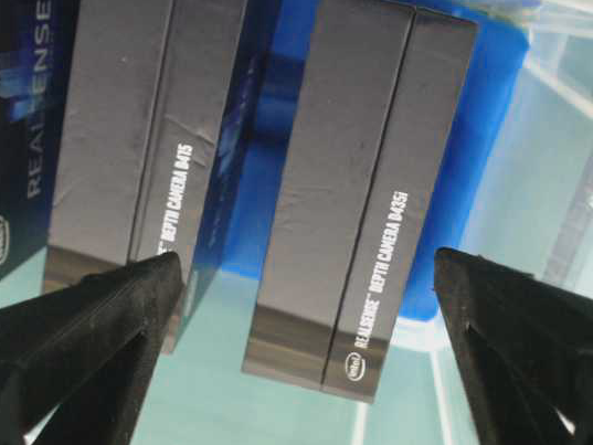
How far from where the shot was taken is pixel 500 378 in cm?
12.7

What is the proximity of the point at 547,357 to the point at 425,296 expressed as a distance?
241 millimetres

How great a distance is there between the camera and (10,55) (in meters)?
0.267

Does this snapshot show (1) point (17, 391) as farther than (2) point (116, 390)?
No

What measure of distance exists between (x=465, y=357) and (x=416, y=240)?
11.1 cm

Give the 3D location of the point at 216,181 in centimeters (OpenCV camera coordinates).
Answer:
(-3.0, -1.6, 27.4)

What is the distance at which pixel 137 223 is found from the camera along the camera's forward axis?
26.3 cm

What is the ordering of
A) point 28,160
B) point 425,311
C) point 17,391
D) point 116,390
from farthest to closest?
point 425,311, point 28,160, point 116,390, point 17,391

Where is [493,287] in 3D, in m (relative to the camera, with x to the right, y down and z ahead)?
(0.034, 0.011, 0.123)

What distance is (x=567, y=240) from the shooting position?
0.705 feet

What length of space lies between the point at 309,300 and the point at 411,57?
0.303 ft

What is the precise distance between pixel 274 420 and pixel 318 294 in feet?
0.210

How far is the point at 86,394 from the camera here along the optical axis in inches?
4.96

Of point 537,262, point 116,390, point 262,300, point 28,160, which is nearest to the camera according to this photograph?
point 116,390

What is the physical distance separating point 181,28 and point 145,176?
5.4 centimetres

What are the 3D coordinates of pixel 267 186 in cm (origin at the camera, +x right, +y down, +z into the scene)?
(-1.3, -1.7, 33.8)

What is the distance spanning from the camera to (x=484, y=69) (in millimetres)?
293

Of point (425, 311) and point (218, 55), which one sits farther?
point (425, 311)

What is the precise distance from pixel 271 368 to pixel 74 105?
11.9cm

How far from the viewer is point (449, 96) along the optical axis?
23.6 cm

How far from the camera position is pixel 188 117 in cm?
25.0

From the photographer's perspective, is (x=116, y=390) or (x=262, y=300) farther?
(x=262, y=300)

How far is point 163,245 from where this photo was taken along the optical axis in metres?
0.265
